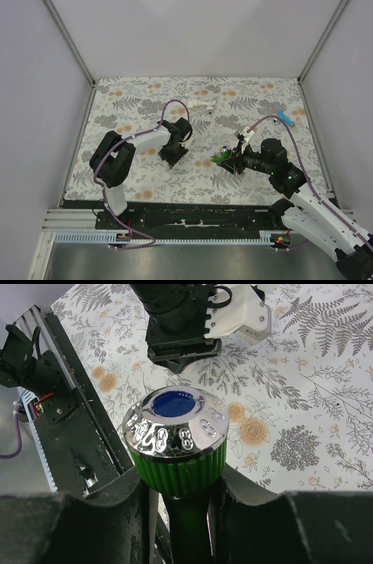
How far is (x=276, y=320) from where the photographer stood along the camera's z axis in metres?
0.371

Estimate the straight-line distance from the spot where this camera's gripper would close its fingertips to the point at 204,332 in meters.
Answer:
0.178

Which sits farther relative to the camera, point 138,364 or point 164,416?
point 138,364

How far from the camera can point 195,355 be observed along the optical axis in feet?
0.981

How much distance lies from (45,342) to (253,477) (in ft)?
1.882

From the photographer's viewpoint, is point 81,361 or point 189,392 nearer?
point 189,392

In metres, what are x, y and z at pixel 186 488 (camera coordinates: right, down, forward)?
(0.000, 0.024, 0.085)

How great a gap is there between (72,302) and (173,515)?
66.0 centimetres

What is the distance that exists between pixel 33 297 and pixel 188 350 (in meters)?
0.592

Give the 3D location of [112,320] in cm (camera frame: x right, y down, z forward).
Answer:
(-16.2, -23.2, 50.4)

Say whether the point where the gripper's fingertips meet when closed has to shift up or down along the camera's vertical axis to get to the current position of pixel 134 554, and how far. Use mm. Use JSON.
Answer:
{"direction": "down", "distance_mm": 26}

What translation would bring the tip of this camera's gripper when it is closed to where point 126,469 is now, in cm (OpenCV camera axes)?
(-9.5, 5.5, 22.6)

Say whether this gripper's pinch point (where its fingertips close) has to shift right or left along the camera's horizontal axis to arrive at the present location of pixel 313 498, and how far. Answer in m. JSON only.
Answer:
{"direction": "right", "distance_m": 0.022}

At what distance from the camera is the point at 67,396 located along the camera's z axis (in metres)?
0.458

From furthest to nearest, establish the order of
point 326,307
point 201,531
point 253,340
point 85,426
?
1. point 85,426
2. point 326,307
3. point 253,340
4. point 201,531

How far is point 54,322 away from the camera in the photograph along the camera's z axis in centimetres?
58.4

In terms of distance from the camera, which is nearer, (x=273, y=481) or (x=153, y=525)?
(x=153, y=525)

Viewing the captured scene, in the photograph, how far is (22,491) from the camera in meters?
0.425

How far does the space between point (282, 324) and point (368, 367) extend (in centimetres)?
13.7

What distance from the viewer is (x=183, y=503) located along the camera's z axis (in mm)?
96

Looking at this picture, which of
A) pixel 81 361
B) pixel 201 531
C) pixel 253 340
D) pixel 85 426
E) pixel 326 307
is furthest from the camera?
pixel 81 361

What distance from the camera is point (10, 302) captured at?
60.5 centimetres

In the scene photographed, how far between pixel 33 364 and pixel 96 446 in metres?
0.199

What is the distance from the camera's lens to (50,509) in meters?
0.034

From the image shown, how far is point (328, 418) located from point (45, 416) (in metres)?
0.500

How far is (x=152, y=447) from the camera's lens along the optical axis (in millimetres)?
75

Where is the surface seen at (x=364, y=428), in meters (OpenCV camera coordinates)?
(0.223, 0.004, 0.281)
